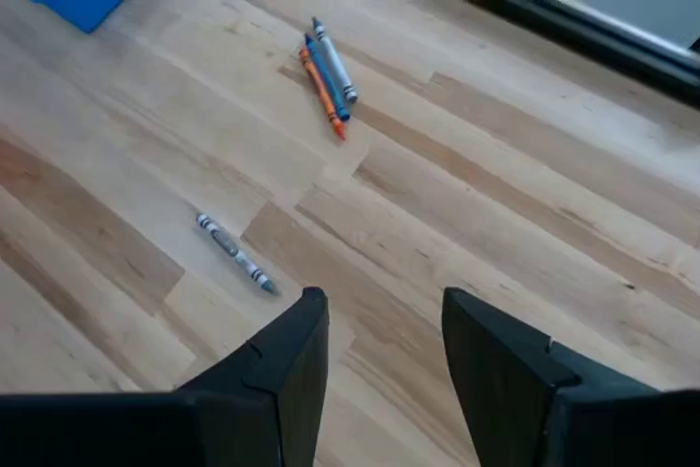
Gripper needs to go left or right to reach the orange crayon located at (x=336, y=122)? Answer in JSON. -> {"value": "left"}
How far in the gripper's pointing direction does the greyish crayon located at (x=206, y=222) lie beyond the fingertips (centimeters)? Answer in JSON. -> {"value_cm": 22.0}
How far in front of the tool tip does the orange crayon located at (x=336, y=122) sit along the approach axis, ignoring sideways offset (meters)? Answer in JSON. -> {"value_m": 0.252}
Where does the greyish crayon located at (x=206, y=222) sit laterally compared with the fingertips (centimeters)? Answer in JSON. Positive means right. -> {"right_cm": -12.7}
